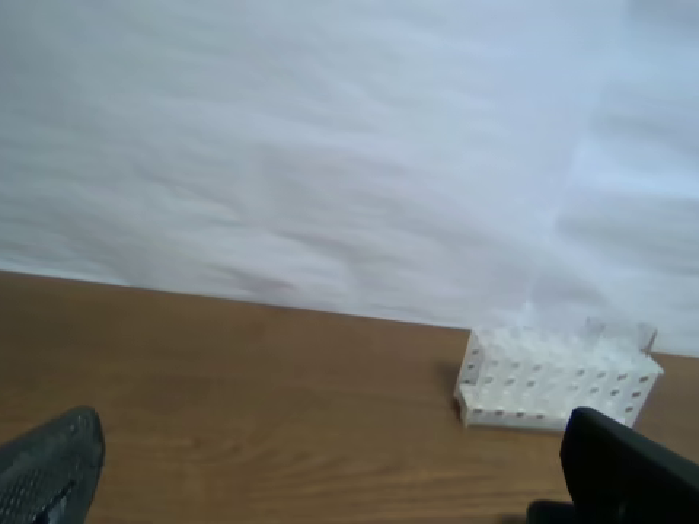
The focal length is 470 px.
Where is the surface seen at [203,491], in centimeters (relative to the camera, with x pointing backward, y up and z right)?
(-36.9, -18.3, -11.7)

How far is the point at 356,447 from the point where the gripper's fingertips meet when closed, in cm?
36.7

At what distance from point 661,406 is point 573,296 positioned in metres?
0.166

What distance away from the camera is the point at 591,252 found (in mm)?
635

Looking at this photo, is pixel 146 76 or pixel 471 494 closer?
pixel 471 494

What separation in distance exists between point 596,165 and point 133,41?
1.871ft

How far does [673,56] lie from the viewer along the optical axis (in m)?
0.547

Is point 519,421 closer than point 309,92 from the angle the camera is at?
Yes

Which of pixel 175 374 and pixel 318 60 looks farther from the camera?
pixel 318 60

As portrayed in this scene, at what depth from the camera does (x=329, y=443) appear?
0.438 m

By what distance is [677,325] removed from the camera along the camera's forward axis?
2.232 feet

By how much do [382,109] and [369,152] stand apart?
5.2 cm

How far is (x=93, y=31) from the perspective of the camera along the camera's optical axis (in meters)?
0.522

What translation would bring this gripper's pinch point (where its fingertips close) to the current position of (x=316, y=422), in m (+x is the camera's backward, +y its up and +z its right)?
(-0.363, -0.121, -0.029)

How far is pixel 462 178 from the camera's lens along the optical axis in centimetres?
59.4

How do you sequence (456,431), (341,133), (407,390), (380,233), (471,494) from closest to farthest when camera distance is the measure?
1. (471,494)
2. (456,431)
3. (407,390)
4. (341,133)
5. (380,233)

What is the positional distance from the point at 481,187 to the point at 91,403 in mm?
497

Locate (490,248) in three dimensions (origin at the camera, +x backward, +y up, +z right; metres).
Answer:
(-0.630, 0.018, 0.185)

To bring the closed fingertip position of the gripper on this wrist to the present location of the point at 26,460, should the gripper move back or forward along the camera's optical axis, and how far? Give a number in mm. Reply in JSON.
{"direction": "back", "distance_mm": 24}

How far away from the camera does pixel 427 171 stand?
1.935 feet

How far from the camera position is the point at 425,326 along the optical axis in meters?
0.659

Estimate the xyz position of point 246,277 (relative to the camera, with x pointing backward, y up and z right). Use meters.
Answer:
(-0.644, -0.021, -0.142)

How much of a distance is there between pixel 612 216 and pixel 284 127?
431 mm

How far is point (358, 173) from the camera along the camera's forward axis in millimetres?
590

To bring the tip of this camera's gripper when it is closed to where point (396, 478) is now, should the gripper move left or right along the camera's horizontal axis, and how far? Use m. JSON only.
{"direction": "right", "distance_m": 0.045}

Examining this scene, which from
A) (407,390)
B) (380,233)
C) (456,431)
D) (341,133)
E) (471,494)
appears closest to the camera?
(471,494)

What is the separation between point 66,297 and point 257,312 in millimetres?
245
